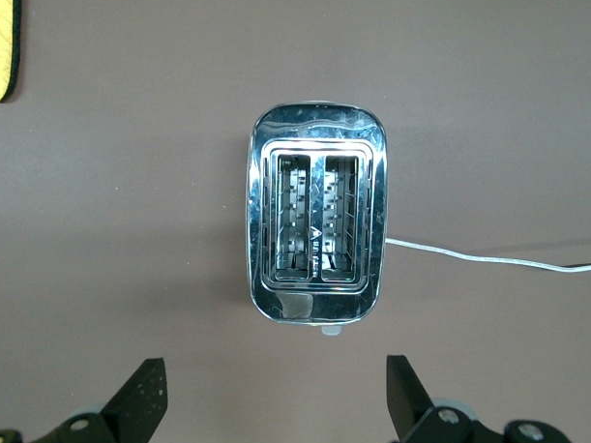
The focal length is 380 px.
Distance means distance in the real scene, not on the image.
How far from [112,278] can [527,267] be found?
0.669 m

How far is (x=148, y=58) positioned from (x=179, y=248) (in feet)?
0.961

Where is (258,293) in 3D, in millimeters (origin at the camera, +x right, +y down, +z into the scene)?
(-41, 81, 419)

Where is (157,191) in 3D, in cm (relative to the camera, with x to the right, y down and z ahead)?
(-21.7, -4.6, 59.1)

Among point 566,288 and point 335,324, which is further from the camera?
point 566,288

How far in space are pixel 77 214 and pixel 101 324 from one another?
0.186 metres

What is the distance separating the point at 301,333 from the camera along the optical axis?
611 mm

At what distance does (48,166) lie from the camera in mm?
592

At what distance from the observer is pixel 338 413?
2.055 ft

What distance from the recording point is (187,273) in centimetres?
60.5

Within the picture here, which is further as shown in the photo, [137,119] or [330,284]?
[137,119]

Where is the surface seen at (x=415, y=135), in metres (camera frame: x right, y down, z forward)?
(0.183, -0.130, 0.569)

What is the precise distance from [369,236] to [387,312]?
0.243 m

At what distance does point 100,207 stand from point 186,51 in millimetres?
277

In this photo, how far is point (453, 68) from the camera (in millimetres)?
555

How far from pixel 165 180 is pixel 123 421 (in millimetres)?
512

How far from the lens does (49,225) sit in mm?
603

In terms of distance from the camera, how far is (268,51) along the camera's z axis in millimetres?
562

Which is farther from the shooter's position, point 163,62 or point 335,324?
point 163,62

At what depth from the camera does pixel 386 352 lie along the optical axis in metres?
0.611

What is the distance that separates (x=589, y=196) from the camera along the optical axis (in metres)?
0.570
